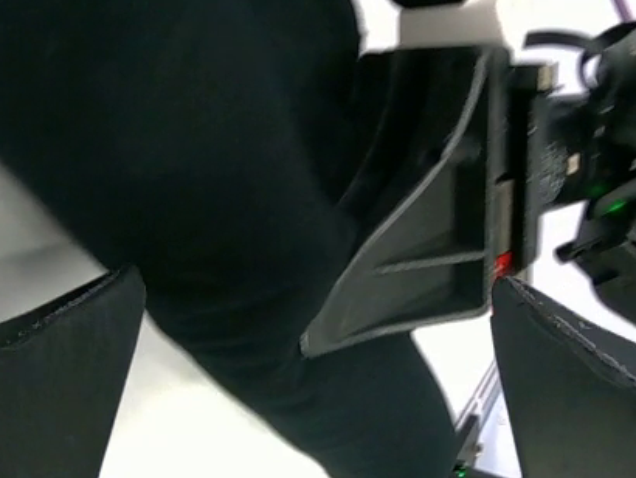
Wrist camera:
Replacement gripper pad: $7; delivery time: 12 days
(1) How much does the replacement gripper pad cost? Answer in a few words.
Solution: 7 dollars
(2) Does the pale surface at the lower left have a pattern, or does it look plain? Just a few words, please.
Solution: Plain, no visible pattern
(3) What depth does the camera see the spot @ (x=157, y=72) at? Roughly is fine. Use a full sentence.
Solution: In camera coordinates, the spot @ (x=157, y=72) has a depth of 14 centimeters.
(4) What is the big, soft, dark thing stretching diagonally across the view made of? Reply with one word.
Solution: Fabric
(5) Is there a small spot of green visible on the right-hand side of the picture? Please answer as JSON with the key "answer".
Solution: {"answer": "yes"}
